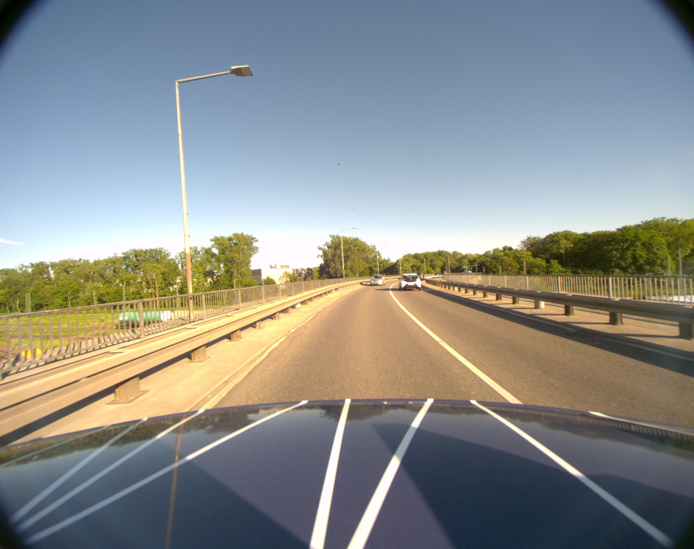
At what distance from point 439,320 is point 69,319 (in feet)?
29.8

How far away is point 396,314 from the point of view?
945 cm

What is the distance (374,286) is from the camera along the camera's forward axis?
2702 cm

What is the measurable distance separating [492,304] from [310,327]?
8.18 m

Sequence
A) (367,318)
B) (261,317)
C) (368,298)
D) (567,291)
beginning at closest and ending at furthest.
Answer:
1. (261,317)
2. (367,318)
3. (567,291)
4. (368,298)

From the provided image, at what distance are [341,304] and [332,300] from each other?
1.67 m

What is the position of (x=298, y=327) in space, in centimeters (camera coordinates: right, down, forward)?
(-160, 162, 792)

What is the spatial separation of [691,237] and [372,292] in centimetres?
12643

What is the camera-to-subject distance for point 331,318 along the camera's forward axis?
9.43 m

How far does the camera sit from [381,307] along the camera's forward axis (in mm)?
11370

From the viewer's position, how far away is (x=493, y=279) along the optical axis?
17.6 metres

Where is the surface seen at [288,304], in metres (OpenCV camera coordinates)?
(-2.10, 0.97, 8.59)

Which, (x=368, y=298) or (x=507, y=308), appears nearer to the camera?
(x=507, y=308)

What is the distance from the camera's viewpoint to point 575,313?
7.85 meters

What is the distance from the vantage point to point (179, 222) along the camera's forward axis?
8.16 m

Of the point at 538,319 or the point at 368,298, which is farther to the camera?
the point at 368,298

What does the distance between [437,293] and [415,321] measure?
10340 mm

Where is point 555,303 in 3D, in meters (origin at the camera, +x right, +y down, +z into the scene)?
(6.34, 0.80, 7.46)

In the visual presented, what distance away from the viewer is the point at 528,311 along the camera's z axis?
8.80 m

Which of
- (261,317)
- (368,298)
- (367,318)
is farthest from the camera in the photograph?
(368,298)

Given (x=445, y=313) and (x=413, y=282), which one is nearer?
(x=445, y=313)

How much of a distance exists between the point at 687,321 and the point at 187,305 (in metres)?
12.0

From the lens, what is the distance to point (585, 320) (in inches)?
272
